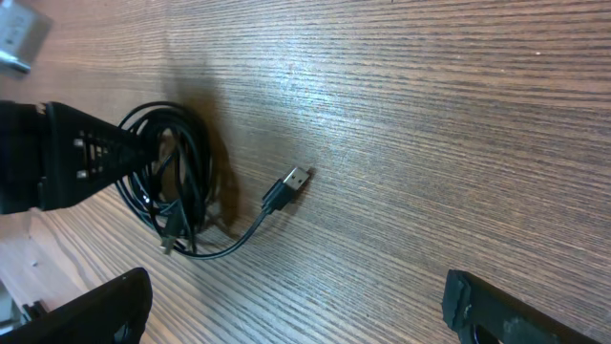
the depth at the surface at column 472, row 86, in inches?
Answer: About 5.4 inches.
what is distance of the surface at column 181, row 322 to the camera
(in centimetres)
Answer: 25.9 centimetres or so.
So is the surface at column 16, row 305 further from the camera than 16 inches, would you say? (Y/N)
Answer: Y
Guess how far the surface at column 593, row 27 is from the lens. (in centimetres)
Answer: The depth is 11.5 centimetres.
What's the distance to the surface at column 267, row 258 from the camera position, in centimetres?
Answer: The depth is 20.5 centimetres.
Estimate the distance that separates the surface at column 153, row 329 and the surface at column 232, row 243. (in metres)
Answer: About 0.141 metres, straight-line.
